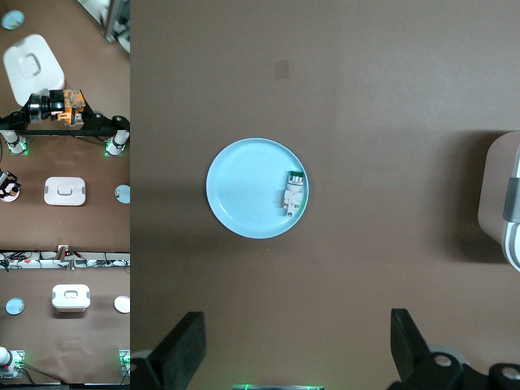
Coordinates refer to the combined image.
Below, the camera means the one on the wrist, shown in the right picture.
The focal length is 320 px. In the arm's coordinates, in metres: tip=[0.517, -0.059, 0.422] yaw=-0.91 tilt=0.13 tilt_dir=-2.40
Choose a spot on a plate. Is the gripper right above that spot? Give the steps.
Plate: pixel (248, 191)
Where the gripper would land: (311, 182)
Gap right in the image: about -0.116 m
Gap up in the image: about -0.012 m
Image right, in the arm's axes = (cos(yaw), sin(yaw)) = (cos(-0.91), sin(-0.91)) = (0.614, -0.790)
Image up, in the arm's axes = (-sin(yaw), cos(yaw)) = (0.790, 0.614)
Move = gap right * image right + gap up * image up = -0.116 * (0.614, -0.790) + (-0.012) * (0.790, 0.614) = (-0.081, 0.084) m
Target = tip + move = (0.517, -0.059) + (-0.081, 0.084) = (0.436, 0.025) m
Distance to move = sqrt((-0.081)^2 + 0.084^2) = 0.117 m
Lined up (within 0.02 m)? 0.117 >= 0.02, so no
